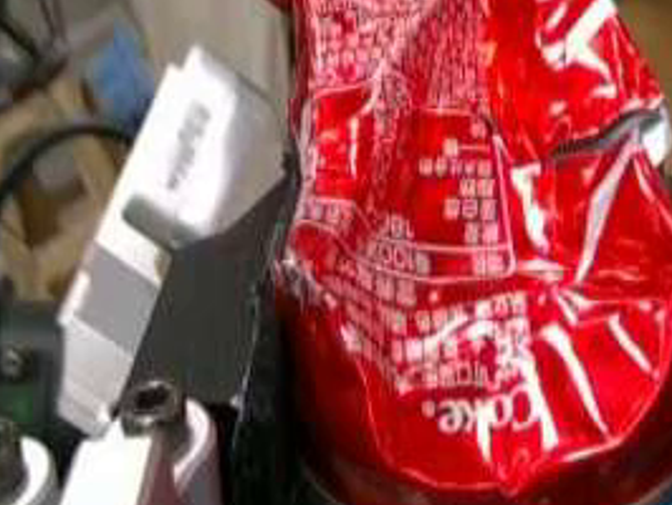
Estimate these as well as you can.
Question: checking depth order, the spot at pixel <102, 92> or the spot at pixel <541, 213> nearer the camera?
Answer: spot at pixel <541, 213>

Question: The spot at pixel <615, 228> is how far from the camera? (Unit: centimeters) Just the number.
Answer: 10.5

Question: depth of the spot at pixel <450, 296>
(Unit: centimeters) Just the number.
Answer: 10.5

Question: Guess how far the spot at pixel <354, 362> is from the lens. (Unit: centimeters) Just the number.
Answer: 10.5

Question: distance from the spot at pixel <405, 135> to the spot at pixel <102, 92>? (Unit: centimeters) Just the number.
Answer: 220.6

